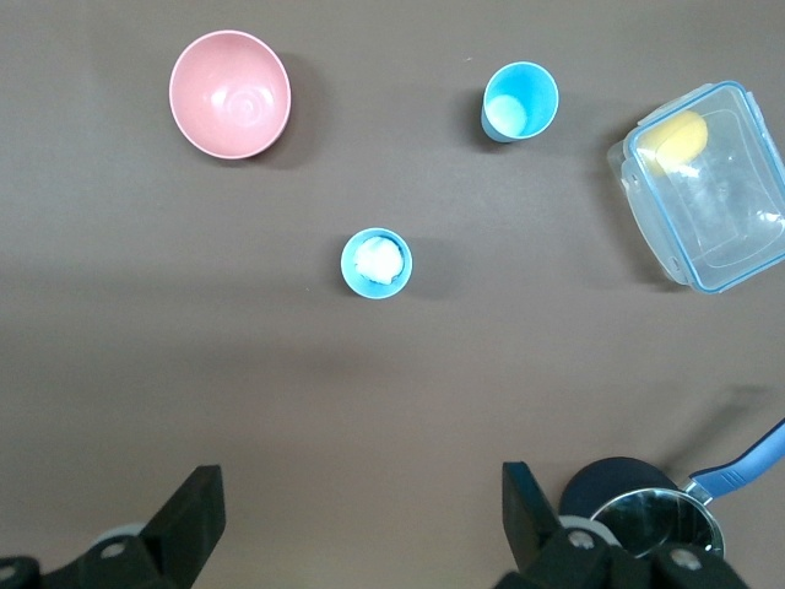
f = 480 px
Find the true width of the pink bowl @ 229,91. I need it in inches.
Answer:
about 5.2 inches
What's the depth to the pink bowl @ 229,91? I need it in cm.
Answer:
about 55.2 centimetres
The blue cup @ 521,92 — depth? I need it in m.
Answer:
about 0.538 metres
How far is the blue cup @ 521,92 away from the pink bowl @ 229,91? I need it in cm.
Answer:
about 33.8 centimetres
